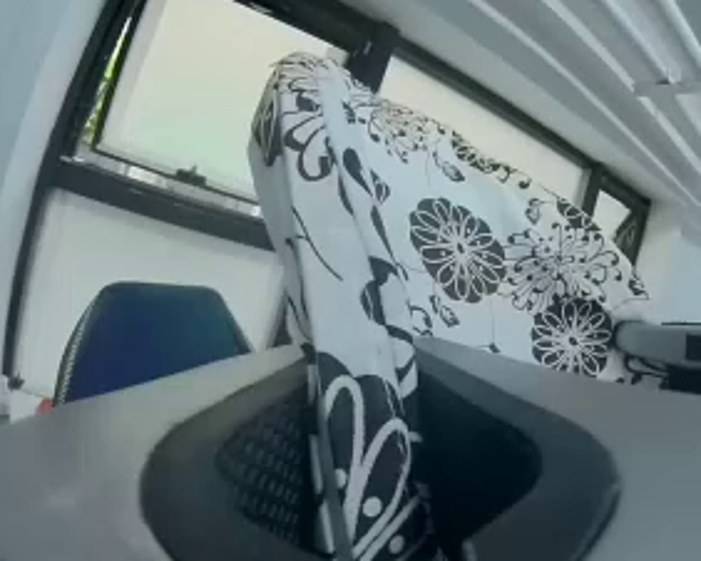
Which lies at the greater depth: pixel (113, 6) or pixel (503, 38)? pixel (503, 38)
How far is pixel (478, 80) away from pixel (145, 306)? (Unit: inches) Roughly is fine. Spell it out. fifty-five inches
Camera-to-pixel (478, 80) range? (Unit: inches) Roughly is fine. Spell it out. fifty-two inches
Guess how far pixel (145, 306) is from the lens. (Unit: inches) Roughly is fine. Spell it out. twenty-eight inches
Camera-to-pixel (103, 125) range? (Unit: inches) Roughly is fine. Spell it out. forty-two inches
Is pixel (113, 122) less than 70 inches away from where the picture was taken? yes
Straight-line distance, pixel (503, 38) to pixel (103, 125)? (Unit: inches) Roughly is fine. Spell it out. fifty-six inches
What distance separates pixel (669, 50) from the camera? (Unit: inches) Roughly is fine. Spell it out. thirty-five inches
